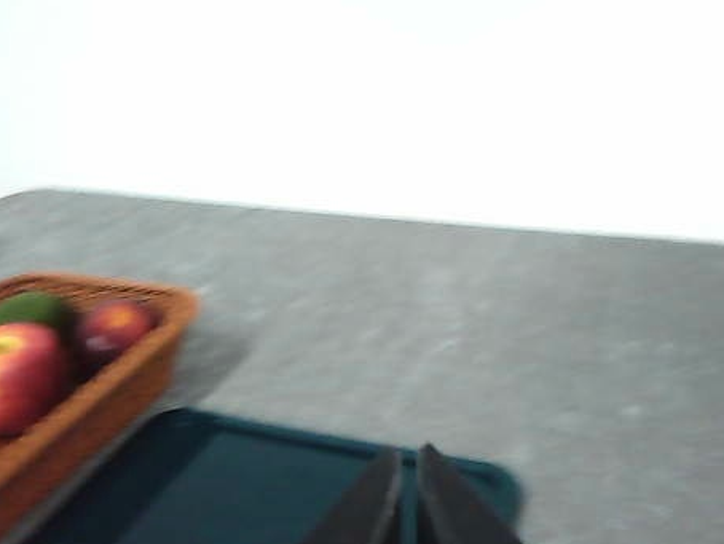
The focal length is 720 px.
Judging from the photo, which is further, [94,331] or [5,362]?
[94,331]

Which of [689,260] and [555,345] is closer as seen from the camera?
[555,345]

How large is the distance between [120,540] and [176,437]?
0.088m

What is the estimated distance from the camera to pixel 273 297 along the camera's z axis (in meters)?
0.678

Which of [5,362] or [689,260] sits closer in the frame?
[5,362]

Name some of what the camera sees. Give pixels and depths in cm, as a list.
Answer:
- flat black rectangular tray [235, 530]: 42.2 cm

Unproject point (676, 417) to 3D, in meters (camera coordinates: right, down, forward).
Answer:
(0.210, 0.097, 0.467)

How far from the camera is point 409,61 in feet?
2.390

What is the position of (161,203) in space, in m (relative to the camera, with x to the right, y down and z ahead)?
(-0.250, -0.086, 0.925)

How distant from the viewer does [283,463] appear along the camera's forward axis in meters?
0.467

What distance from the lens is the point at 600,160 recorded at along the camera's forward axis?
0.693 meters

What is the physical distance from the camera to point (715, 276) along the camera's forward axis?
62.5 centimetres

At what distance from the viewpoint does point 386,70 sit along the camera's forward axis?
74.3 cm

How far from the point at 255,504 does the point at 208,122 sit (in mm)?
541

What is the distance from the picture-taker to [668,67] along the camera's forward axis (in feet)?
2.073

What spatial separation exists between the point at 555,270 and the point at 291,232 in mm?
300

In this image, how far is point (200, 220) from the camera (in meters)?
0.864

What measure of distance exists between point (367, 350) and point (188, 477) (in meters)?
0.176
